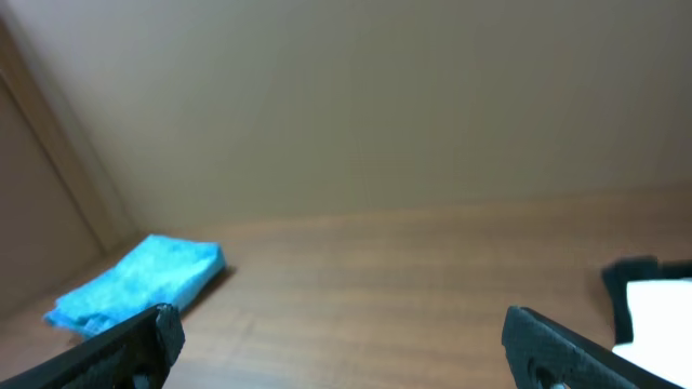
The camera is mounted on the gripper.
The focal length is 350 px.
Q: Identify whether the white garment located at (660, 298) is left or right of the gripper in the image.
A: right
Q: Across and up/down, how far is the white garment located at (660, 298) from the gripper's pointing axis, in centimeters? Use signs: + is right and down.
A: (27.0, 13.4)
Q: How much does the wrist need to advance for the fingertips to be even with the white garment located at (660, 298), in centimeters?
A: 16.3
